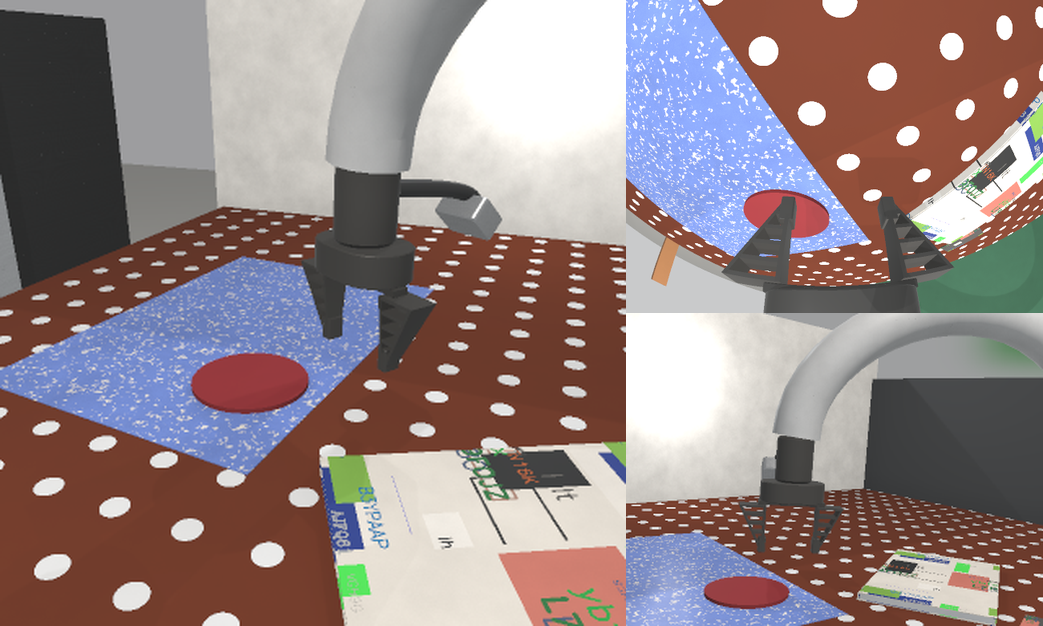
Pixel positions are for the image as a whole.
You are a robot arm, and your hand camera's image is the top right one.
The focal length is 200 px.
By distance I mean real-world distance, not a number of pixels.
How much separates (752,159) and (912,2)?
0.520 feet

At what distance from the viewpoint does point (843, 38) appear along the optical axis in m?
0.095

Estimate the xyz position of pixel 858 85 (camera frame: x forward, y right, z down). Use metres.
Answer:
(0.115, 0.015, -0.043)

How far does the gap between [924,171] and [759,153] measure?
144mm

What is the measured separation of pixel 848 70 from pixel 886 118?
43mm

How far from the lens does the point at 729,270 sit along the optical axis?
0.085m

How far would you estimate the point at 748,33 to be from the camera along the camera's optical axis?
8.9 cm

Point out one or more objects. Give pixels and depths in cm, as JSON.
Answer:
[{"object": "card", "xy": [963, 240], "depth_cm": 29.9}, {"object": "coaster", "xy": [806, 214], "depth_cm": 19.9}, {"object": "book", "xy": [991, 177], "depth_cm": 16.4}]

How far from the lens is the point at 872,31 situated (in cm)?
9.2

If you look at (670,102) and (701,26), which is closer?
(701,26)

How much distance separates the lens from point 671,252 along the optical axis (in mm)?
1084

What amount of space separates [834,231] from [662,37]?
0.850 feet

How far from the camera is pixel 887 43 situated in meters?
0.097

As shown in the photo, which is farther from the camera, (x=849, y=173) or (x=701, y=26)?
(x=849, y=173)

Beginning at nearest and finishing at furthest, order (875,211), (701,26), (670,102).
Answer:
(701,26) < (670,102) < (875,211)

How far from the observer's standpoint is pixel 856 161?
156 millimetres

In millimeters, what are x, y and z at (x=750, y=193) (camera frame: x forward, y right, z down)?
(182, -84, 37)

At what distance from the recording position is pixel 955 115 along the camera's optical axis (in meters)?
0.128
